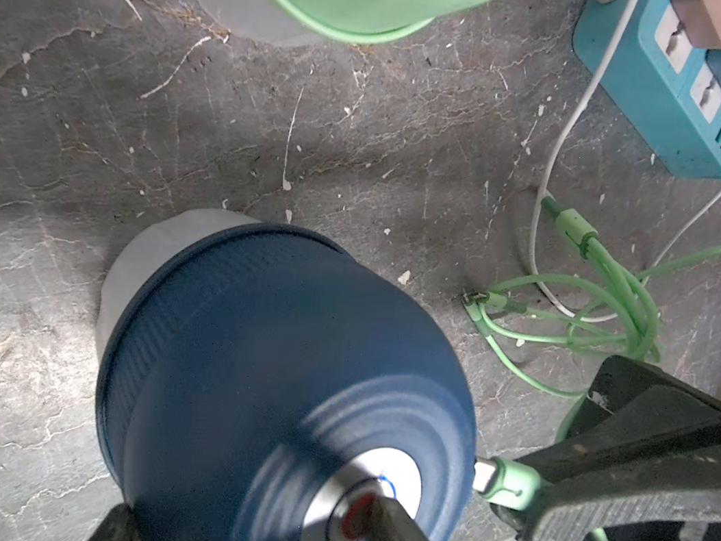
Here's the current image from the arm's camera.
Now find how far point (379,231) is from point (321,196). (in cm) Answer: Somewhere around 3.8 cm.
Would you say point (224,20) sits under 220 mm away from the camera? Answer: yes
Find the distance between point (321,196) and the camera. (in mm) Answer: The camera is 204 mm from point (321,196).
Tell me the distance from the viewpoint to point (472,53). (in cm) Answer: It's about 23.5 cm away.
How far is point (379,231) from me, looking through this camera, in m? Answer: 0.229 m.
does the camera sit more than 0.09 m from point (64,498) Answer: yes
